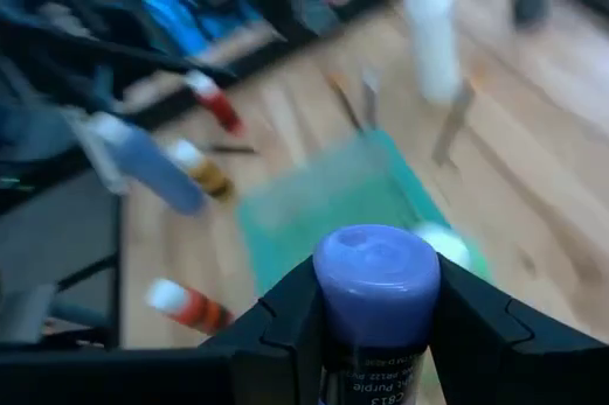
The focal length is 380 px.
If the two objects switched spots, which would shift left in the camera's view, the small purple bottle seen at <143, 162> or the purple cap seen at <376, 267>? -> the purple cap
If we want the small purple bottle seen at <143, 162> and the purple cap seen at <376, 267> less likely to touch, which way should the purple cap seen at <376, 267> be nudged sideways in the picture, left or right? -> right
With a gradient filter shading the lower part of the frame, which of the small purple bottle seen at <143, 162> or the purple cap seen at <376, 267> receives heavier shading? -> the purple cap
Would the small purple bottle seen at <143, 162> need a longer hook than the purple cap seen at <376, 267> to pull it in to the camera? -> yes
